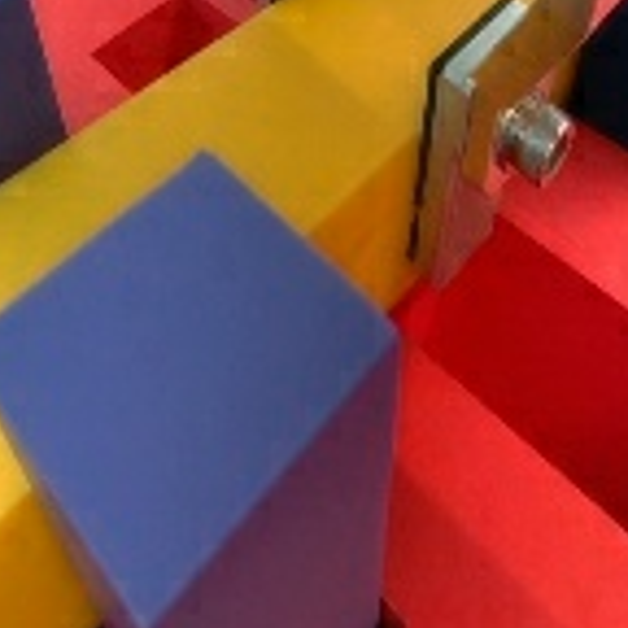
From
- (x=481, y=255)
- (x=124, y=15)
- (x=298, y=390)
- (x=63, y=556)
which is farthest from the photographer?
(x=124, y=15)

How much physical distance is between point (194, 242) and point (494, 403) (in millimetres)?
121

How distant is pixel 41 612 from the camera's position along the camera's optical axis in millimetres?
93

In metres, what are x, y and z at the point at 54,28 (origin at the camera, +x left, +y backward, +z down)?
(0.072, -0.189, -0.059)

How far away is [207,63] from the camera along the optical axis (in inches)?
4.80

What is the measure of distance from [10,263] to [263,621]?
2.19 inches

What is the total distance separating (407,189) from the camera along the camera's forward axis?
0.121 meters

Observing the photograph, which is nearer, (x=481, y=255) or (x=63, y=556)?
(x=63, y=556)

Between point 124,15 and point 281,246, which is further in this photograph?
point 124,15

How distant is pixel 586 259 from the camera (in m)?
0.142

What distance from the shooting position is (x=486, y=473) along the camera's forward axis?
0.389ft

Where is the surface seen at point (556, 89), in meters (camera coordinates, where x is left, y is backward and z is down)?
(-0.053, -0.148, -0.037)

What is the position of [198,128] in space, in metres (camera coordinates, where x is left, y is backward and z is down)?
(0.019, -0.113, -0.023)

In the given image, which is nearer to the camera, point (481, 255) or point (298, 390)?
point (298, 390)

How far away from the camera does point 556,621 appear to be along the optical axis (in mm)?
106

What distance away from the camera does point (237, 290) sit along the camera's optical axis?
2.66 inches

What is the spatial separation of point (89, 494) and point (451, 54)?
7.7cm

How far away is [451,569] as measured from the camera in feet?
0.362

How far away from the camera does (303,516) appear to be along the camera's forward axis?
65mm

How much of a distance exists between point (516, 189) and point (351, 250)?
0.056 meters

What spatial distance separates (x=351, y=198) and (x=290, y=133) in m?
0.015

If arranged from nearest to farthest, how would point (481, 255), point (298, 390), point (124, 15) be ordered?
point (298, 390)
point (481, 255)
point (124, 15)

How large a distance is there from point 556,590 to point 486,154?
54mm
